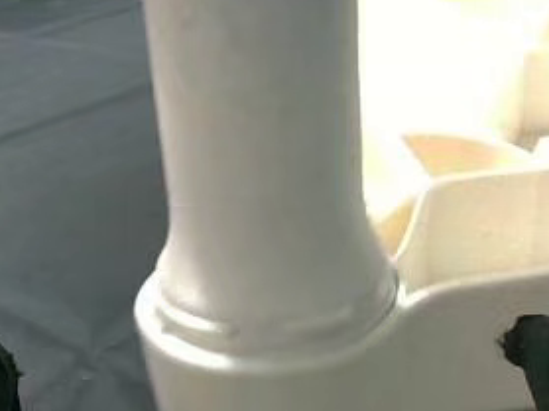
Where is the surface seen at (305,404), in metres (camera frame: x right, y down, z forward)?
(0.006, 0.040, 0.158)

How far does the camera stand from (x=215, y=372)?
0.516 ft

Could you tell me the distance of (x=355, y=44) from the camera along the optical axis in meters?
0.148

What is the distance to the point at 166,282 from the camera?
0.168 metres

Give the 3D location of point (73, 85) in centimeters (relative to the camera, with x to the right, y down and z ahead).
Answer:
(-11.8, -7.0, 47.3)

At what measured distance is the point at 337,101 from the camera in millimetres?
146

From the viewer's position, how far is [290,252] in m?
0.152

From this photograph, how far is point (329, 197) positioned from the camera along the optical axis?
151 millimetres

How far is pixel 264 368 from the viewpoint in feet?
0.507

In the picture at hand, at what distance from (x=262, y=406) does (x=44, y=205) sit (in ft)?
0.616

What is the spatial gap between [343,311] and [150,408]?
0.063 m

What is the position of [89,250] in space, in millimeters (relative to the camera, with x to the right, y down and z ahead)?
(-65, 16, 277)

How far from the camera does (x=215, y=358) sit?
158 millimetres

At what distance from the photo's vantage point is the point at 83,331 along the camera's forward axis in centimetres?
22.7
